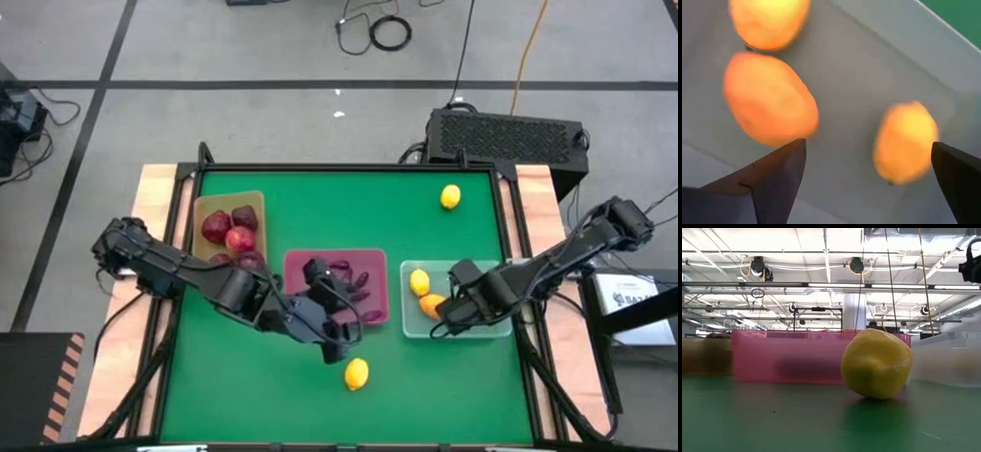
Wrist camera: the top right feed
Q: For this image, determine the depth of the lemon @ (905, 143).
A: Around 6.1 in
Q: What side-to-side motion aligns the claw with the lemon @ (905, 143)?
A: Right by 1.2 in
